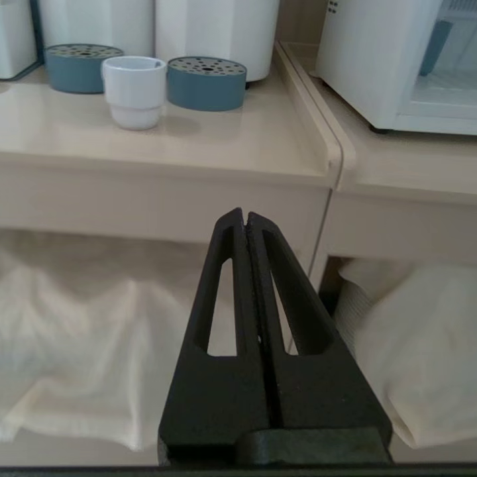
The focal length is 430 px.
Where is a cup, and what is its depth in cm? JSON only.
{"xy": [132, 73], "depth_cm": 49.2}
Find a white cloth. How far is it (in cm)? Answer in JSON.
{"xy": [32, 320], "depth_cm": 73.6}
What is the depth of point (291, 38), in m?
1.01
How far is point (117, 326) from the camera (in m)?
0.72
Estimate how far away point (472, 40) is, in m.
0.72
